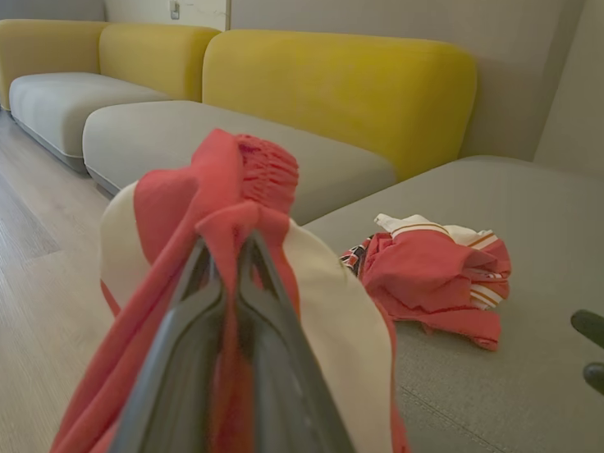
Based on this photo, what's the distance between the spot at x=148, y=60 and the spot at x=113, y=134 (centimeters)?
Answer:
It's about 92.7 centimeters.
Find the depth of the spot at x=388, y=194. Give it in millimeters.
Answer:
The depth is 919 millimeters.
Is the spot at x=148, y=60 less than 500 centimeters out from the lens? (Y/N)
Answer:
Y.
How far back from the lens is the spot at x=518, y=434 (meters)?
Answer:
That's 0.429 meters.
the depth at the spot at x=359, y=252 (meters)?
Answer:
Estimated at 0.554 meters.
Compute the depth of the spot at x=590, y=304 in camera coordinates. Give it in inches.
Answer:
It's 23.5 inches away.
